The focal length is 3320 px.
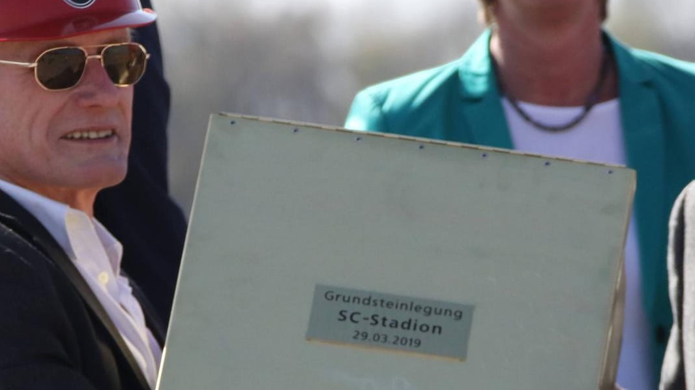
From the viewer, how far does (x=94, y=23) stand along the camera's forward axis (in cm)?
632

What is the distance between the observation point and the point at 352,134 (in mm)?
5679

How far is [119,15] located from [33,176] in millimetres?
356

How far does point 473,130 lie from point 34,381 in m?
3.36

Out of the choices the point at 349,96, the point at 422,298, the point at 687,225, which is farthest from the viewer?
the point at 349,96

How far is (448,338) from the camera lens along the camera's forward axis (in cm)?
550

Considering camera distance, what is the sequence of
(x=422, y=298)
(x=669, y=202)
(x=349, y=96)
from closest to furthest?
(x=422, y=298) < (x=669, y=202) < (x=349, y=96)

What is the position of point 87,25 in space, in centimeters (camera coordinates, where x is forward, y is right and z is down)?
(630, -49, -32)

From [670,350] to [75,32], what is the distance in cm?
172

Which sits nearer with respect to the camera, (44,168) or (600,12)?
(44,168)

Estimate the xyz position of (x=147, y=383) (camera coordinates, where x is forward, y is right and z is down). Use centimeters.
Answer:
(618, -37, 35)

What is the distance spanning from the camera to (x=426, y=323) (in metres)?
5.52

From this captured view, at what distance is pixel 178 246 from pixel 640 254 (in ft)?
3.82

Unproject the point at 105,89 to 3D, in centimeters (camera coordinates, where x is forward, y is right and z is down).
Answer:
(651, -47, -21)

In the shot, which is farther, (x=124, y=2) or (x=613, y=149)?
(x=613, y=149)

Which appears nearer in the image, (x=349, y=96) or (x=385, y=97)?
(x=385, y=97)

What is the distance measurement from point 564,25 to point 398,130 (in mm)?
638

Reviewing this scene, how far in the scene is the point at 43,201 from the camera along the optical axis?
20.5ft

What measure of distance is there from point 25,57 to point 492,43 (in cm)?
319

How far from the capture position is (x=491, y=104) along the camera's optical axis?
885 centimetres

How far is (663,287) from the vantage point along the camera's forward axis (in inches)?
322

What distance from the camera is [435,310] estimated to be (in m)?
5.53

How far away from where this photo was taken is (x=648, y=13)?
2142 inches
